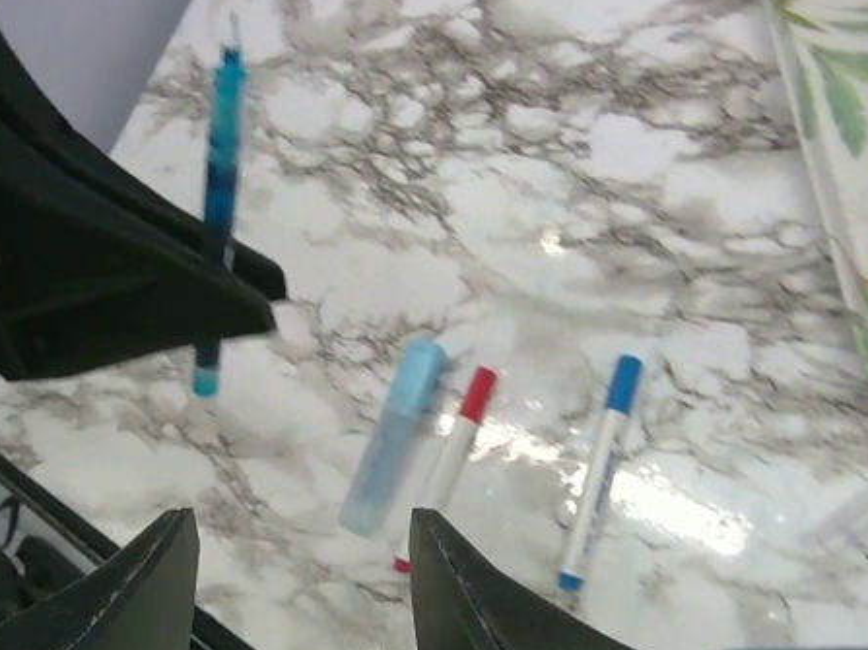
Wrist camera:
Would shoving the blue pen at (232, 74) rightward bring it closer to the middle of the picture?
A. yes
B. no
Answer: A.
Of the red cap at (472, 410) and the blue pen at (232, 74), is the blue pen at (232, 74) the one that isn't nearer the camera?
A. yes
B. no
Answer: B.
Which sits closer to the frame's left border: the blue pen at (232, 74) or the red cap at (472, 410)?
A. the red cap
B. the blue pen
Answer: B.
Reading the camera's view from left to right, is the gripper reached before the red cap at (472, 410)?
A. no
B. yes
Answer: B.
